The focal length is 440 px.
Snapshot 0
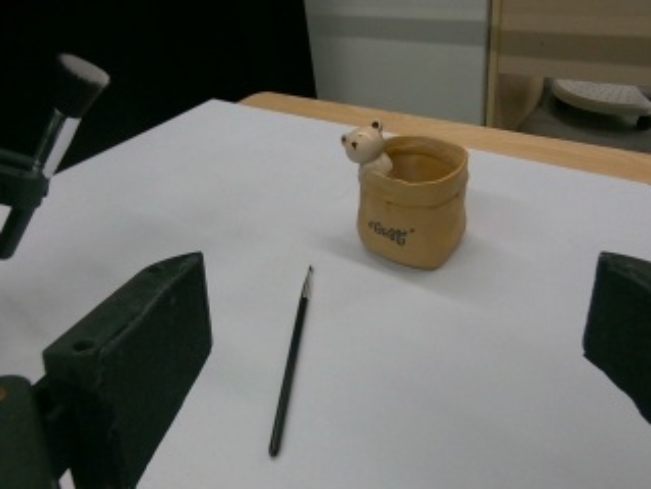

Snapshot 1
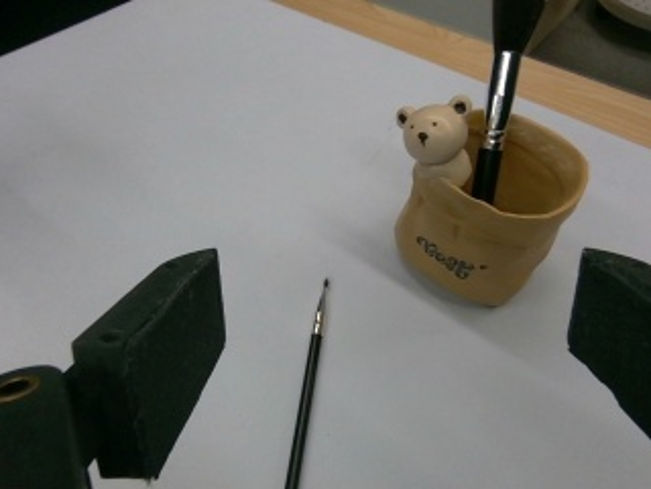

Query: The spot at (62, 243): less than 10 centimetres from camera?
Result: No
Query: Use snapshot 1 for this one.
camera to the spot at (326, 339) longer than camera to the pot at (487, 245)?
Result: Yes
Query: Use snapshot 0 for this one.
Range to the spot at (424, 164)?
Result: Maybe 34.0 centimetres.
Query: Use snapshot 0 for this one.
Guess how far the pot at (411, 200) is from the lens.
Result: Depth: 29.0 centimetres.
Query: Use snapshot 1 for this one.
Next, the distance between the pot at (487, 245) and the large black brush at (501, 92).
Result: I get 7.4 centimetres.
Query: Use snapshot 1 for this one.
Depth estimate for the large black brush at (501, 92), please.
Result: 20.4 centimetres.
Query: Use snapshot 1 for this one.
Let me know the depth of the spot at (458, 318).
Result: Close to 23.5 centimetres.
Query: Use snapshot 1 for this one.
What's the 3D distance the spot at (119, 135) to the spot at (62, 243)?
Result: Roughly 10.5 centimetres in a straight line.
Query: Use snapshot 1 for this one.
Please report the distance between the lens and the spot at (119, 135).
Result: 35.3 centimetres.
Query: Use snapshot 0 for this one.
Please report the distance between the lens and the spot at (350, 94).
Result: The camera is 183.0 centimetres from the spot at (350, 94).
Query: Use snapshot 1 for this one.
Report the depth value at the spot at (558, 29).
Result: Roughly 158.4 centimetres from the viewpoint.
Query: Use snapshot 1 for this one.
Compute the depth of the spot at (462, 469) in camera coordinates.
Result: 19.1 centimetres or so.
